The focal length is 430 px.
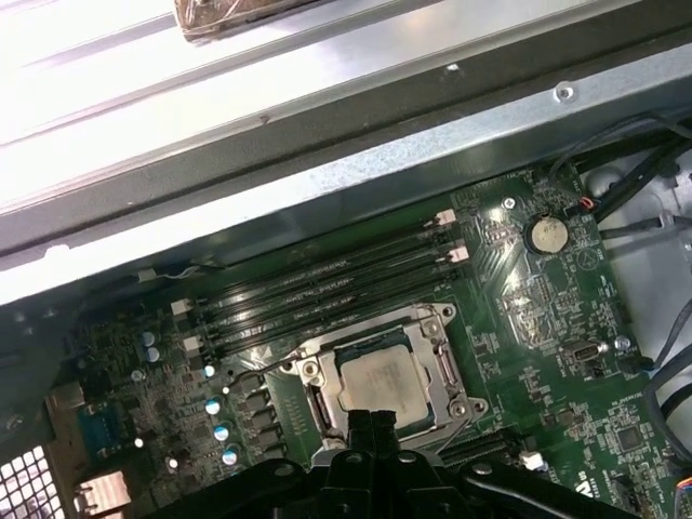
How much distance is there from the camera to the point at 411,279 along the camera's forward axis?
23.8 cm

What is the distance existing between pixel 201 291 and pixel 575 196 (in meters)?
0.22

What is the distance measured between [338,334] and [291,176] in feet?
0.51

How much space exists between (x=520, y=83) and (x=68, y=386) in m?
0.24

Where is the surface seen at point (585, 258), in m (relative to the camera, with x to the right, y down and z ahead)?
(0.136, -0.003, 0.240)

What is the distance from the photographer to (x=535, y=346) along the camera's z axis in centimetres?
23.9

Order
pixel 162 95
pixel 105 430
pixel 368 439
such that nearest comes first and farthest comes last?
1. pixel 368 439
2. pixel 105 430
3. pixel 162 95

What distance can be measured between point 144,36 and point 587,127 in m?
0.26

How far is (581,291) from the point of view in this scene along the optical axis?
239 millimetres

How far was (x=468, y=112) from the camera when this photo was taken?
93 millimetres

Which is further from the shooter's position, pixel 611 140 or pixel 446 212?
pixel 611 140

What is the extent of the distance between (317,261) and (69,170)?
0.17m

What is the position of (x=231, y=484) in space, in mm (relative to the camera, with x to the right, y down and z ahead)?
(-27, 54, 103)

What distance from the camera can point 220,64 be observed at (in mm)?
269

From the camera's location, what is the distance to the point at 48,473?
0.20 metres

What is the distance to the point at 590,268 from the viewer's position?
24.0 centimetres

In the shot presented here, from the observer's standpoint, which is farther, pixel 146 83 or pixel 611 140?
pixel 146 83

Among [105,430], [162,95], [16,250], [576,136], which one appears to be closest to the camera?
[16,250]

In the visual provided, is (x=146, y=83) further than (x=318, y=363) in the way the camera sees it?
Yes

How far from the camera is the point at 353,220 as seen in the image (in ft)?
0.76

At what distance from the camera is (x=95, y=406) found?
0.24 meters

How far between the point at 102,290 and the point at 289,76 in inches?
6.66

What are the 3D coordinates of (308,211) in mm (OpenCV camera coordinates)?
(-14, -22, 177)
